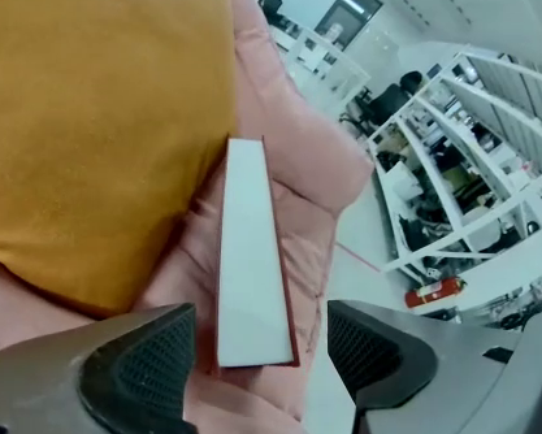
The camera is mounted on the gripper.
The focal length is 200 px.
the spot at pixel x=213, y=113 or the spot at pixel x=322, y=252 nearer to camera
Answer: spot at pixel x=213, y=113
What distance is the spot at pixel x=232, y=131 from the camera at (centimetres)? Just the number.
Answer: 28.1
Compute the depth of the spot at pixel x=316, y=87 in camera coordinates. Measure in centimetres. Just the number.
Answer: 309.5
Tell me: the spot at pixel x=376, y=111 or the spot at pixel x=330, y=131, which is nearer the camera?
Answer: spot at pixel x=330, y=131
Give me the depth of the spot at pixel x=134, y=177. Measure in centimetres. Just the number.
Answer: 12.8
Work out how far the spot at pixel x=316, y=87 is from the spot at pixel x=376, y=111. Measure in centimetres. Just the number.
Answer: 125.4
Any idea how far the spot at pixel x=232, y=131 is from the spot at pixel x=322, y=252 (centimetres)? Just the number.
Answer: 28.6
